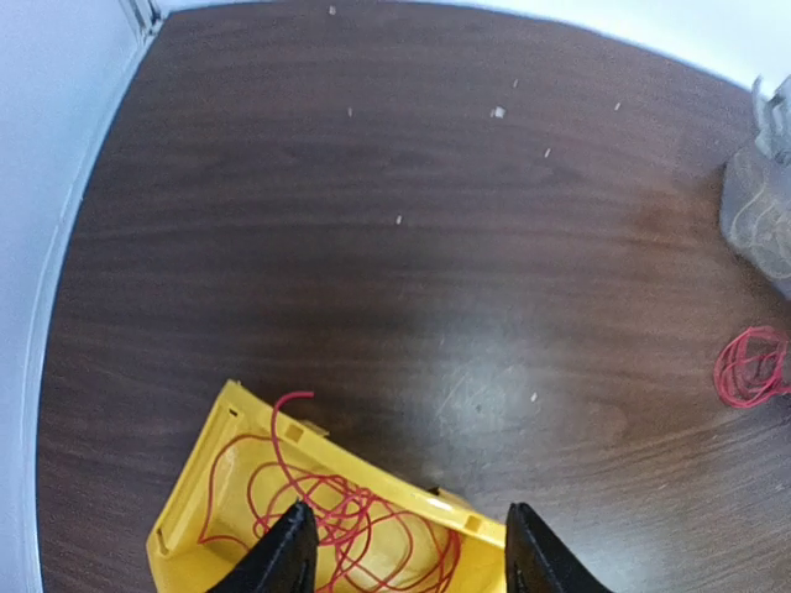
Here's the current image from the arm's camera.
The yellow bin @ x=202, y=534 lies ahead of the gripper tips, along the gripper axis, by 0.059 metres.
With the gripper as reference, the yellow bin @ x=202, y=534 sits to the left.
